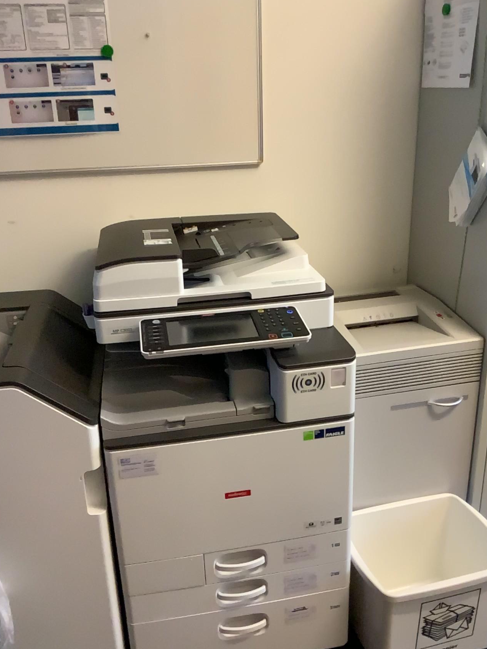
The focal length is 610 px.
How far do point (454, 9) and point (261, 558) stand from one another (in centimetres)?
155

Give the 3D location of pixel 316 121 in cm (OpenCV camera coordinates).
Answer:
(22, -63, 187)

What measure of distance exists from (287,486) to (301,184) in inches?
37.7

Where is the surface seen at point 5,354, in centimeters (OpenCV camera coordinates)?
(-60, 7, 154)

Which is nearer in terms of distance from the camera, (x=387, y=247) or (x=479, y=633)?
(x=479, y=633)

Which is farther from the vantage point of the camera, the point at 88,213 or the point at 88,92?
the point at 88,213

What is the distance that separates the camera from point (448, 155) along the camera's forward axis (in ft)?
5.89

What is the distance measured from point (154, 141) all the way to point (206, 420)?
2.82 feet

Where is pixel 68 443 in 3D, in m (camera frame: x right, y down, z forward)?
(-0.38, 0.26, 1.34)

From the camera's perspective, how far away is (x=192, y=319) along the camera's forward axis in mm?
1439

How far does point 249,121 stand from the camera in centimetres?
182

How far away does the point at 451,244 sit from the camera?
1828 millimetres

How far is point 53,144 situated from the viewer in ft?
5.65

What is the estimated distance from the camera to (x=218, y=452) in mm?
1403

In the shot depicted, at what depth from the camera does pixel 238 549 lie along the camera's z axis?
1520 mm

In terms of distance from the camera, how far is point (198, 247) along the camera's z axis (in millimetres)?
1539

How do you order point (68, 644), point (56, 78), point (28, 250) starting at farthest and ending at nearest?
point (28, 250) → point (56, 78) → point (68, 644)

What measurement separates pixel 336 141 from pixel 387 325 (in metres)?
0.60

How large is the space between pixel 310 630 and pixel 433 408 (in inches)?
27.4

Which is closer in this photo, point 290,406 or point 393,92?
point 290,406

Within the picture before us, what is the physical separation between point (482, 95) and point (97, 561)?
151 cm

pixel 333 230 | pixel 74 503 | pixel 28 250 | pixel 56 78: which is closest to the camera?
pixel 74 503

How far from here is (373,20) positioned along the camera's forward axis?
5.91 feet
